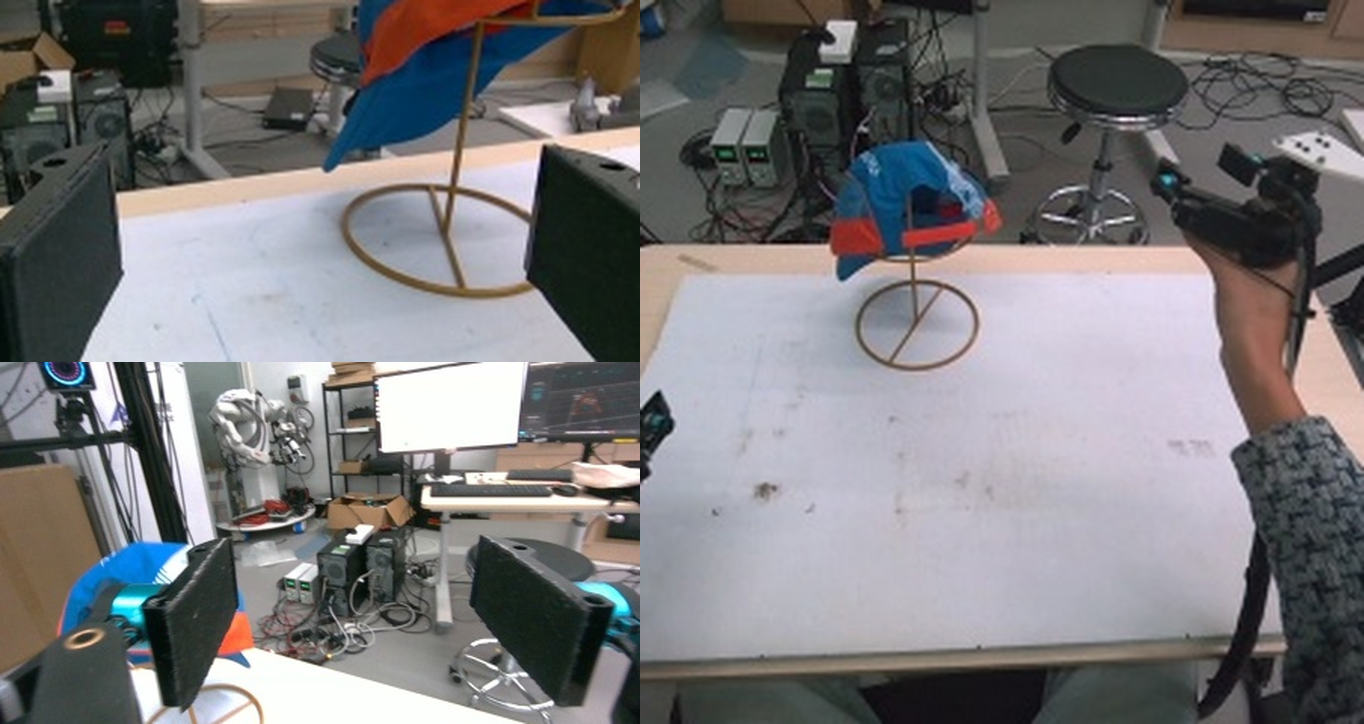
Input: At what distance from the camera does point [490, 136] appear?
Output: 2.54 m
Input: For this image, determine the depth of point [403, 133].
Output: 0.46 m
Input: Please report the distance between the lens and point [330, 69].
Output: 1.26 m
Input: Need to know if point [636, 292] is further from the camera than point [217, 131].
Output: no
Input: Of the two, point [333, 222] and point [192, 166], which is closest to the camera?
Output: point [333, 222]
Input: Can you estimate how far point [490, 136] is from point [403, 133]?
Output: 2.18 m
